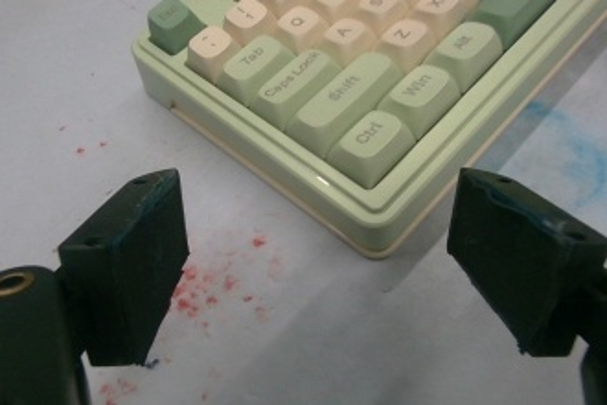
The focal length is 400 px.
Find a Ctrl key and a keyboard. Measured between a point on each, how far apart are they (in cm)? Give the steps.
Ctrl key: at (377, 142), depth ≈ 11.7 cm
Keyboard: at (355, 96), depth ≈ 12.6 cm
Difference across the image ≈ 1.7 cm
Depth difference = 12.6 - 11.7 = 0.9 cm
Total distance = √(difference across the image² + depth difference²) = √(1.7² + 0.9²) = 1.9 cm
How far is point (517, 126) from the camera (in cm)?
14.2
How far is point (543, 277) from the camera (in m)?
0.075
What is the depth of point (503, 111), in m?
0.131
